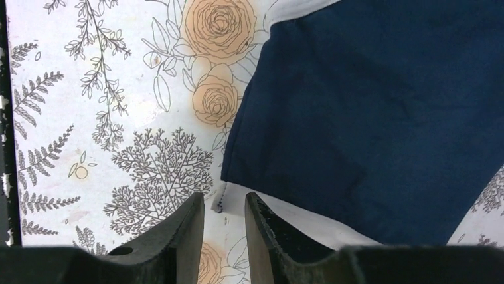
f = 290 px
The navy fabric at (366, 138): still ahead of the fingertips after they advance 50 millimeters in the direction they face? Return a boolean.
false

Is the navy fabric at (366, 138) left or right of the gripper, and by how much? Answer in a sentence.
With respect to the gripper tips, the lateral displacement of the navy fabric at (366, 138) is 3.3 inches right.

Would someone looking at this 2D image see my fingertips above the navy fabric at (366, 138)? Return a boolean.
False.

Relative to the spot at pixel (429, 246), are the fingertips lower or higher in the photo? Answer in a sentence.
In the photo, the fingertips appear higher than the spot at pixel (429, 246).

